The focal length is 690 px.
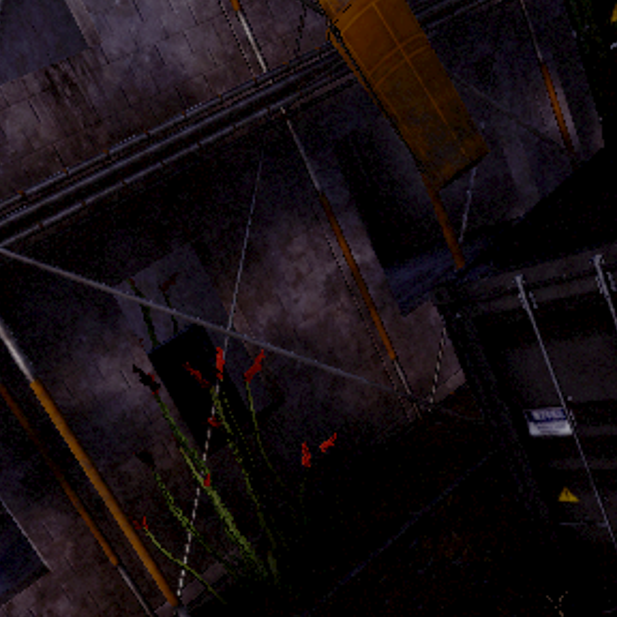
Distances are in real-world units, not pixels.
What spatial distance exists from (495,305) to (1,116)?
15.3ft

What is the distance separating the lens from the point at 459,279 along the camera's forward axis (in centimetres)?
483

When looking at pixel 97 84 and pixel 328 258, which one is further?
pixel 328 258

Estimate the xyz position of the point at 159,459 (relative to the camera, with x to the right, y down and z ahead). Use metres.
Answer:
(-1.55, 1.57, 6.79)

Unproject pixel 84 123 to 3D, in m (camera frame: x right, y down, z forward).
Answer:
(-2.17, -1.69, 6.81)

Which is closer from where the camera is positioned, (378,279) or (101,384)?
(101,384)

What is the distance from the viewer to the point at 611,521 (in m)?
4.69

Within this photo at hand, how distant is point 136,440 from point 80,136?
2.95 metres

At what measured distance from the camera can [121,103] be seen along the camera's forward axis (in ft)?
23.1

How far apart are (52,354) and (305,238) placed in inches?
124

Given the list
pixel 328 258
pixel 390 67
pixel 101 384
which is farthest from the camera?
pixel 328 258

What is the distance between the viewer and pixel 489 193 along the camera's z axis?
654 inches

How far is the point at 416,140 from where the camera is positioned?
15.1ft

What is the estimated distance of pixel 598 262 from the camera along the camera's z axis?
13.2 feet

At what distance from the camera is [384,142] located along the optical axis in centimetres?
1821

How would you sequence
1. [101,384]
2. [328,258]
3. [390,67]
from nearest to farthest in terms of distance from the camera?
[390,67] < [101,384] < [328,258]

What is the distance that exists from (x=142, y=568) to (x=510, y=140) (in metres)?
7.45

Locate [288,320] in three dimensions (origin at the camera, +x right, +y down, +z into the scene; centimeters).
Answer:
(-26, 19, 784)

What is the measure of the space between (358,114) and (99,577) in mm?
5953

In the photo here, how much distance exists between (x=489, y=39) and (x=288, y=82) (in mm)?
4872

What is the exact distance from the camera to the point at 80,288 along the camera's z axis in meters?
6.58

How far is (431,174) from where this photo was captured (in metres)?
4.66
